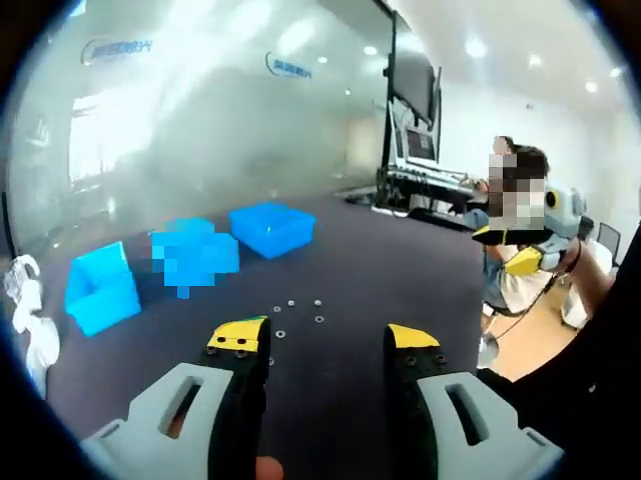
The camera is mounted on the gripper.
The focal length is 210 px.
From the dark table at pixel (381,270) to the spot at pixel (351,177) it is 36.6 in.
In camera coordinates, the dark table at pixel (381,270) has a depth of 13.3 in.
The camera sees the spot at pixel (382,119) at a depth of 51.3 in.
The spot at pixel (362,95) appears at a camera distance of 41.1 in.
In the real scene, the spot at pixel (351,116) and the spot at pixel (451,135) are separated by 111.0 in, point to point.
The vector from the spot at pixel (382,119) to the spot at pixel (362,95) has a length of 12.5 in.
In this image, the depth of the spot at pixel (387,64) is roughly 45.9 in.
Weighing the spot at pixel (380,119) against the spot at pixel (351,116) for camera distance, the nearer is the spot at pixel (351,116).
